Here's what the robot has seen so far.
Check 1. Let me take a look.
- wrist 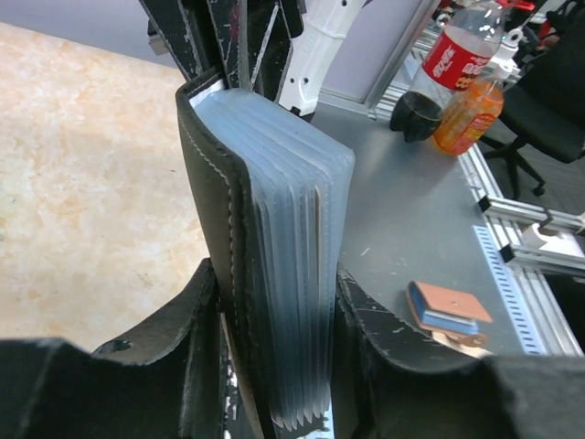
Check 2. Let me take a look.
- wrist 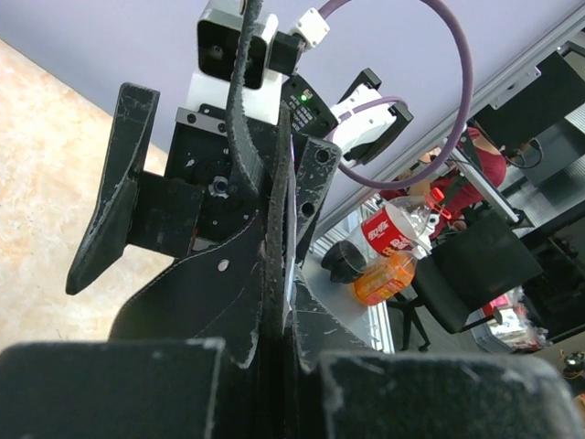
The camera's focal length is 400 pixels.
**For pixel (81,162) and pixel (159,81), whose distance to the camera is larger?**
pixel (159,81)

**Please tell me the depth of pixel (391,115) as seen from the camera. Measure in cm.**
51

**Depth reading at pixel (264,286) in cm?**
11

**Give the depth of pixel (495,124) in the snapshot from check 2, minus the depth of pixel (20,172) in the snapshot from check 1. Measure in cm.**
45

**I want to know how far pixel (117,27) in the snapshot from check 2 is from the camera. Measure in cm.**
76

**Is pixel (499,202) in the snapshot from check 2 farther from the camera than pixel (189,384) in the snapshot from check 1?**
Yes

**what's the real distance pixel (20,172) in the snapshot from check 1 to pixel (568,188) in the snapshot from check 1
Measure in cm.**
327

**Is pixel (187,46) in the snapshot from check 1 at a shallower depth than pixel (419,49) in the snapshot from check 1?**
Yes

